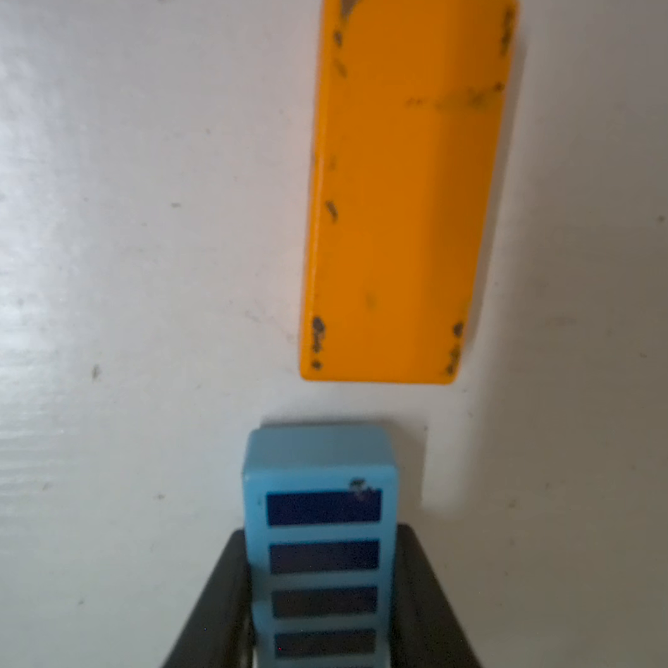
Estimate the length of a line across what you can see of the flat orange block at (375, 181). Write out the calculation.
Physical size ≈ 3.0 cm
Opposite edges: (311, 174), (489, 196)
Apparent size = sqrt((489 - 311)^2 + (196 - 174)^2) = 179 px
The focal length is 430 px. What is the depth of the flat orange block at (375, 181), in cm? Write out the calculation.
Depth = focal length * physical size / apparent size = 430 * 3.0 / 179 = 7.2 cm
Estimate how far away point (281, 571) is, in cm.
8.2
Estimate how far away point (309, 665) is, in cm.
8.9
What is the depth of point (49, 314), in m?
0.080
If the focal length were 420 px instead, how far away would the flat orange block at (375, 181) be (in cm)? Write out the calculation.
Depth = focal length * physical size / apparent size = 420 * 3.0 / 179 = 7.0 cm
